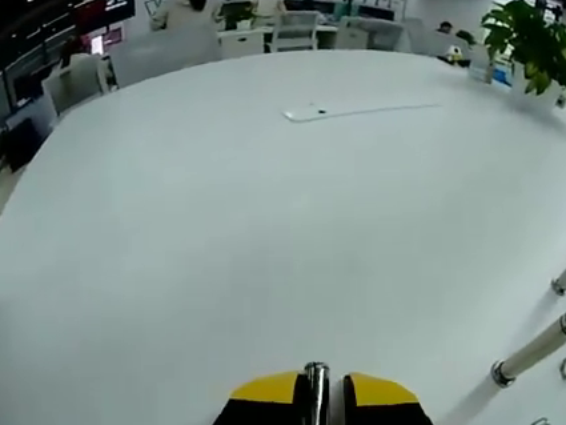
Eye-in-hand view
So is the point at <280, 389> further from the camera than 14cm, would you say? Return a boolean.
false

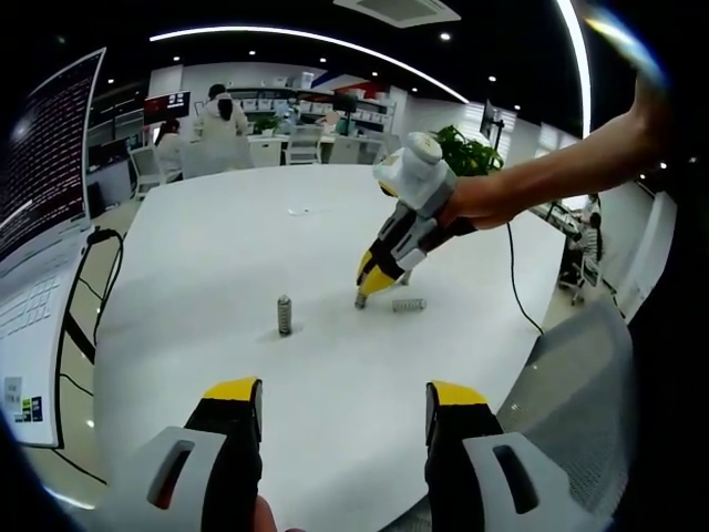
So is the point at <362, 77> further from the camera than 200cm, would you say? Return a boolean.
true

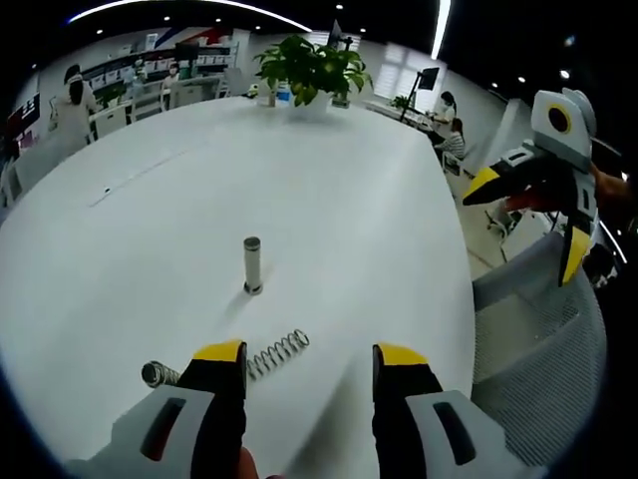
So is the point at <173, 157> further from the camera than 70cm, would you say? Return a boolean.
false

